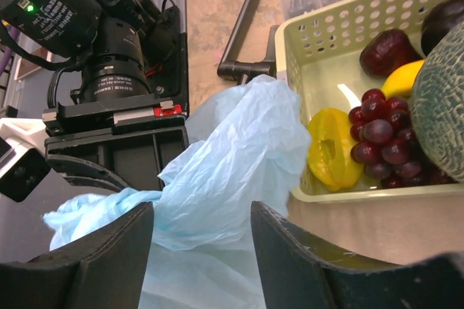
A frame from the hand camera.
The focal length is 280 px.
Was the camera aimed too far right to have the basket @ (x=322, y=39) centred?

no

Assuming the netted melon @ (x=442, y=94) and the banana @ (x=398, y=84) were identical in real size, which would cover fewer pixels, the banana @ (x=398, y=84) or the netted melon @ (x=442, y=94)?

the banana

